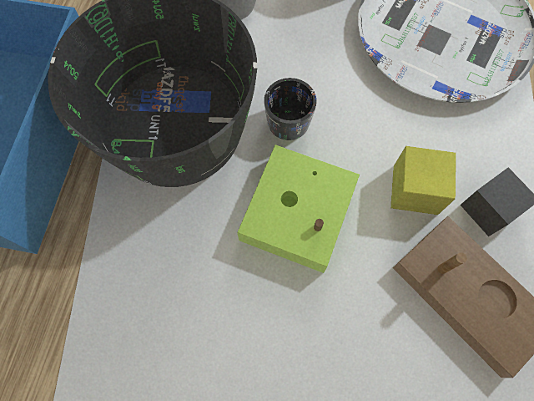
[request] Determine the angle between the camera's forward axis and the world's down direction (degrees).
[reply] 20
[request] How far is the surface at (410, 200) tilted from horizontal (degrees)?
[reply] 90
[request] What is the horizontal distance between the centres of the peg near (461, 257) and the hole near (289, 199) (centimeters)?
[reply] 14.6
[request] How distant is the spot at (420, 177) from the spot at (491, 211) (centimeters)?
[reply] 7.0
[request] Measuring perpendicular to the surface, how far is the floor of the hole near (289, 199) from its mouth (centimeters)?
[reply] 1.4
